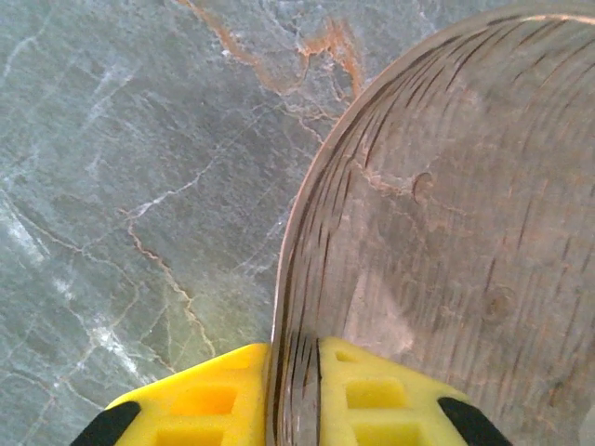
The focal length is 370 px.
depth at the bench near column 111, row 186 (meters) = 0.081
the spot at pixel column 292, row 357 depth from viewpoint (meters) = 0.099
the spot at pixel column 304, row 187 observed depth (meters) = 0.090
camera depth of the spot at pixel column 564, row 258 (meters) = 0.110
the spot at pixel column 314, row 92 depth (meters) = 0.085
the spot at pixel column 34, row 29 depth (meters) = 0.072
